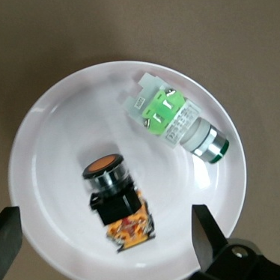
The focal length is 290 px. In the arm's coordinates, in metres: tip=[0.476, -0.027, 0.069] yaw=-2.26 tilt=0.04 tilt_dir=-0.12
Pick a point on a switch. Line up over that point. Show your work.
Switch: at (117, 205)
Where the gripper would land: (111, 181)
Error right in the picture ≈ 0.004 m
Error up in the picture ≈ -0.019 m
Picture right, in the arm's axes = (cos(yaw), sin(yaw)) = (cos(-2.26), sin(-2.26)) = (-0.636, -0.772)
Picture up, in the arm's axes = (-sin(yaw), cos(yaw)) = (0.772, -0.636)
Move = error right × picture right + error up × picture up = 0.004 × (-0.636, -0.772) + (-0.019) × (0.772, -0.636) = (-0.017, 0.009) m
Goal = tip + move = (0.476, -0.027) + (-0.017, 0.009) = (0.459, -0.018) m
Distance to move = √((-0.017)² + 0.009²) = 0.019 m
Lined up before the move (within 0.02 m)? 0.019 < 0.02, so yes
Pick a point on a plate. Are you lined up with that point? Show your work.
Plate: at (56, 157)
Where the gripper would land: (111, 181)
Error right in the picture ≈ -0.047 m
Error up in the picture ≈ 0.011 m
Picture right, in the arm's axes = (cos(yaw), sin(yaw)) = (cos(-2.26), sin(-2.26)) = (-0.636, -0.772)
Picture up, in the arm's axes = (-sin(yaw), cos(yaw)) = (0.772, -0.636)
Move = error right × picture right + error up × picture up = -0.047 × (-0.636, -0.772) + 0.011 × (0.772, -0.636) = (0.038, 0.029) m
Goal = tip + move = (0.476, -0.027) + (0.038, 0.029) = (0.514, 0.002) m
Distance to move = √(0.038² + 0.029²) = 0.048 m
Lined up (within 0.02 m)? 0.048 ≥ 0.02, so no
